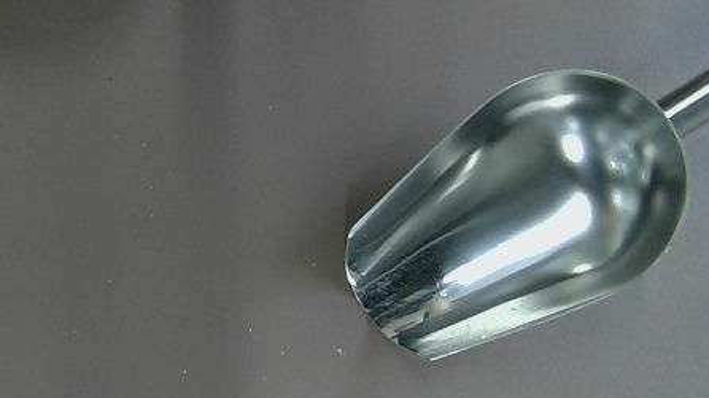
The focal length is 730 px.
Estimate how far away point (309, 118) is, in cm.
34.8
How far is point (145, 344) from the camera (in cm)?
35.4
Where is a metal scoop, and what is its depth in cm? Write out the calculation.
Pixel: (549, 199)
Endpoints: (544, 73), (627, 280)
Apparent size = sqrt((627 - 544)^2 + (280 - 73)^2) = 223 px
Actual size ≈ 9.5 cm
Depth = focal length * actual size / apparent size = 730 * 9.5 / 223 = 31.1 cm
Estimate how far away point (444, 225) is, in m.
0.322
